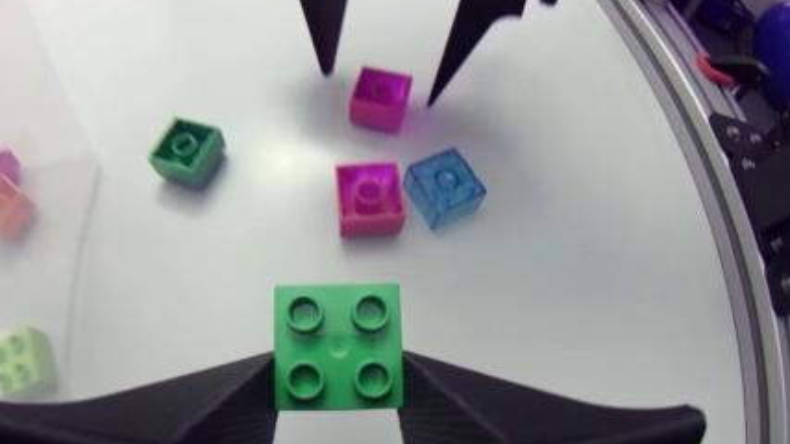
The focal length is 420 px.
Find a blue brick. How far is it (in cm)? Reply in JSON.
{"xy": [443, 187], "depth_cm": 20.9}
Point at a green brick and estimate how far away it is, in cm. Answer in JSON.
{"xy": [337, 320], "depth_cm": 10.0}
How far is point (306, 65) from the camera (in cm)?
26.8
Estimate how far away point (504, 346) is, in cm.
19.4
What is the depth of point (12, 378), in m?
0.13
